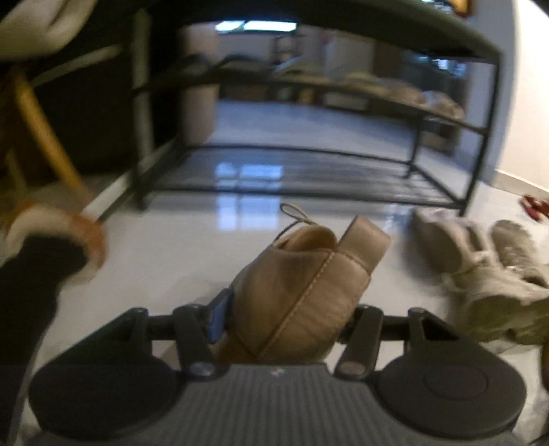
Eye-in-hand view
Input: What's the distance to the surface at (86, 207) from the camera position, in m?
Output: About 0.334 metres.
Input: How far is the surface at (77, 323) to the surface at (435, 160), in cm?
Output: About 145.1 centimetres.
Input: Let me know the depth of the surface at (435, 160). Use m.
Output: About 1.080 metres.
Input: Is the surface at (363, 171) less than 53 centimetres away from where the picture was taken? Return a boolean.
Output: False
